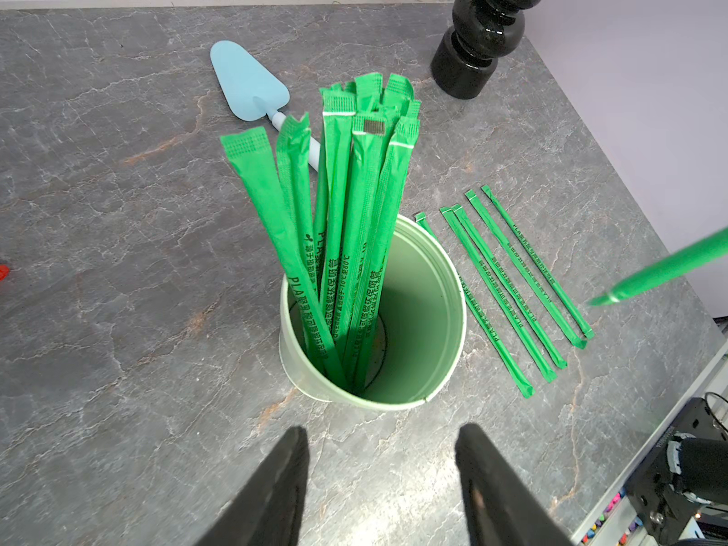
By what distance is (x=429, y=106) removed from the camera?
1.474 ft

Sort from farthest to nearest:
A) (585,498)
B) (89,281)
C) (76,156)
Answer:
1. (585,498)
2. (76,156)
3. (89,281)

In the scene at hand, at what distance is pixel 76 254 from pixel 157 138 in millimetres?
131

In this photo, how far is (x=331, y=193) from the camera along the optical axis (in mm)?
144

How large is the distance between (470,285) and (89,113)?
440 millimetres

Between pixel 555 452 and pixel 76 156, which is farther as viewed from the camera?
pixel 555 452

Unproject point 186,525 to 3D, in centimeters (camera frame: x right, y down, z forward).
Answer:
(-13.3, 17.8, 23.9)

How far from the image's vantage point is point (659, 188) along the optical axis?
499 mm

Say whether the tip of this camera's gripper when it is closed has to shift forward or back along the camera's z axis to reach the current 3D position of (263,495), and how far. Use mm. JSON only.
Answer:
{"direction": "back", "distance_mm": 28}

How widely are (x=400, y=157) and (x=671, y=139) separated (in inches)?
23.70

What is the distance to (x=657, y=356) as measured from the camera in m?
0.42

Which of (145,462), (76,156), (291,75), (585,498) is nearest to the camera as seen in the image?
(145,462)

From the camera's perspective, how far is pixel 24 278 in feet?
0.86

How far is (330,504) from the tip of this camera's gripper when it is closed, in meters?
0.22

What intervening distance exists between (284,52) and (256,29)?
46mm

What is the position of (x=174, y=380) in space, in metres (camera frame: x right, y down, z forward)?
(-0.158, 0.084, 0.266)

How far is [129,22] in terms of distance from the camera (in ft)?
1.19

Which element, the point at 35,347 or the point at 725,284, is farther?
the point at 725,284

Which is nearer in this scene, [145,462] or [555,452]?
[145,462]

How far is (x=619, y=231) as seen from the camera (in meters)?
0.48

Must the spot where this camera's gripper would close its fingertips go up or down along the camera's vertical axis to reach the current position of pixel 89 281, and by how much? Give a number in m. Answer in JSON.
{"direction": "up", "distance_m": 0.042}

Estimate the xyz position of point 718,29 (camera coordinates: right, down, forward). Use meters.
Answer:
(0.489, -0.314, 0.394)

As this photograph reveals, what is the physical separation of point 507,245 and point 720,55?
0.39m

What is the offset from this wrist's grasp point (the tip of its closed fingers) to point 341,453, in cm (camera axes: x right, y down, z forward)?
(-2.4, 10.3, 18.4)

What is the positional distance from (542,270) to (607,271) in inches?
4.95

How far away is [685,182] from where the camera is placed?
47.2 centimetres

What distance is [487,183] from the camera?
1.420ft
